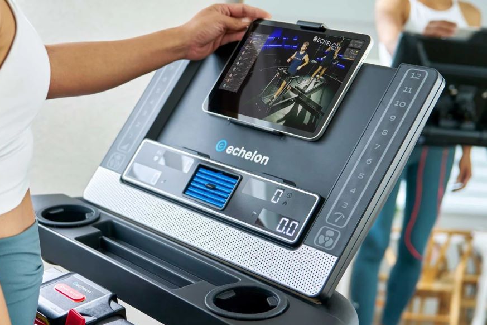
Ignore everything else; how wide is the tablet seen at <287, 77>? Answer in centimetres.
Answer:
around 25 centimetres
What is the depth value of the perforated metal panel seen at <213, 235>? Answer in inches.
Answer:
around 51 inches
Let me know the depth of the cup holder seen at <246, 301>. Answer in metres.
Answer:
around 1.23 metres
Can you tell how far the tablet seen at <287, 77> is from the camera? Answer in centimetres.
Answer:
around 135 centimetres
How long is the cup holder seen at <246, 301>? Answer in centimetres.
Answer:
around 10 centimetres
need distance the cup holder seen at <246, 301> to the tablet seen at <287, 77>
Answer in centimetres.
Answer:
around 33 centimetres
